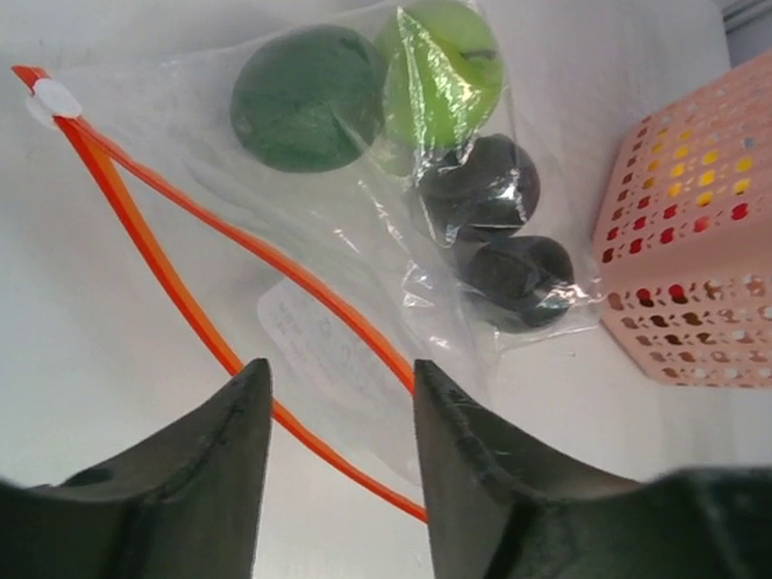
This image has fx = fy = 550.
Operator: Held up as a printed transparency and seen from its printed side, which side of the dark fruit at (x=306, y=101) would the light green apple be on, right or left?
Robot: right
Operator: Starting your eye at the light green apple in the image and moving it to the dark fruit at (x=306, y=101), does your gaze move right or left?
Robot: left
